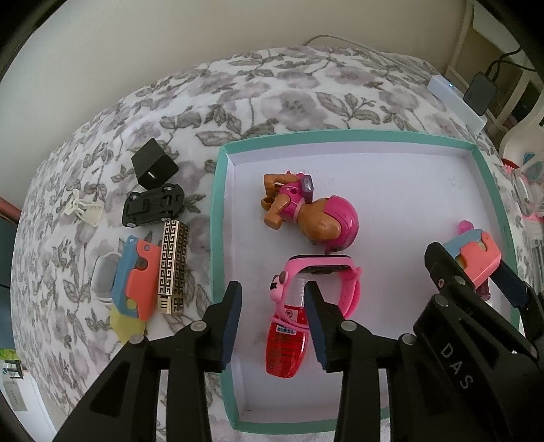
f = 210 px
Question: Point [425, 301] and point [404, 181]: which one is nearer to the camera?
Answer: point [425, 301]

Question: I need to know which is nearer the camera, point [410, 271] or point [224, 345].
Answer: point [224, 345]

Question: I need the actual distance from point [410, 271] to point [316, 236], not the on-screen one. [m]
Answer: about 0.094 m

